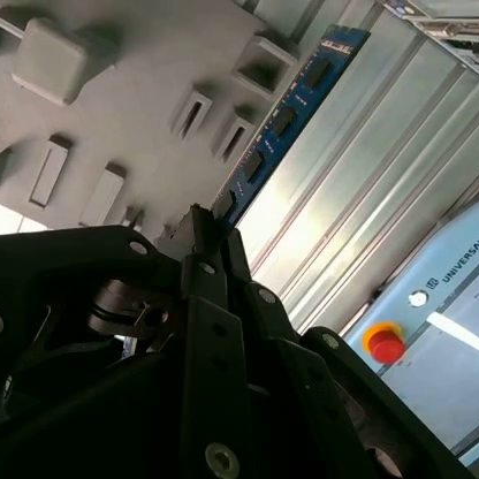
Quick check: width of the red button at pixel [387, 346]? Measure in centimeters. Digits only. 2.9
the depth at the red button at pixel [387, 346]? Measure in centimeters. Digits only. 39.6
